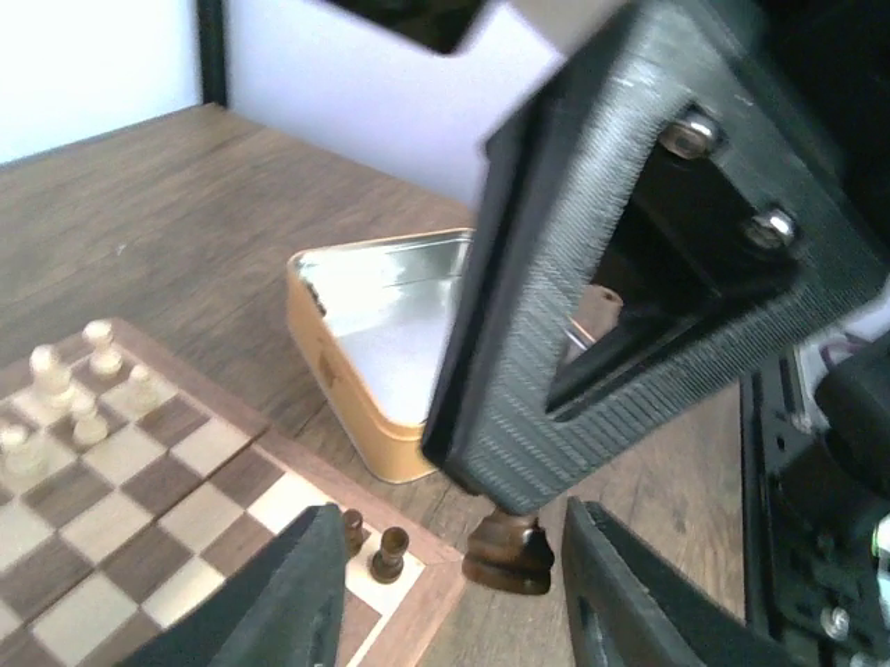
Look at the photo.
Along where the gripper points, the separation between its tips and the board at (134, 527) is 13.0 centimeters.
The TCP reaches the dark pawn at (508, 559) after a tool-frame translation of 0.9 centimeters to the right, 0.0 centimeters down and 0.5 centimeters back.
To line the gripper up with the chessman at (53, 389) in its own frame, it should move 22.0 centimeters to the left and 7.9 centimeters down.
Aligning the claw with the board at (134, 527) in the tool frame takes 15.6 centimeters to the left and 12.4 centimeters down.
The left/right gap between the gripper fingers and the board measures 15.6 centimeters to the left.
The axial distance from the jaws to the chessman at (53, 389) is 18.6 centimeters.
